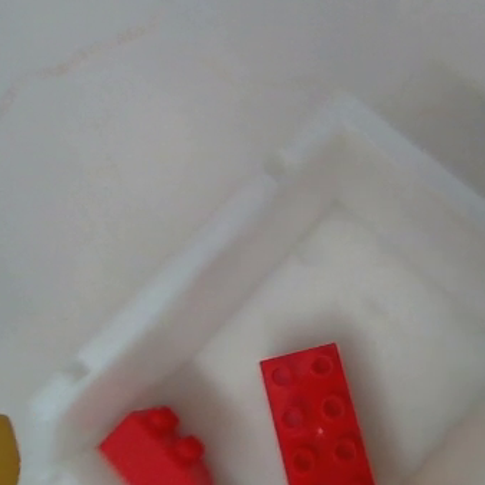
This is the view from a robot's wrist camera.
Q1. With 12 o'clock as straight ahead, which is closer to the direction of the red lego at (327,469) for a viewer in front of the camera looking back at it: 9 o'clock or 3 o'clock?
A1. 9 o'clock

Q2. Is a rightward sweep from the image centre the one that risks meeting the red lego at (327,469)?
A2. yes

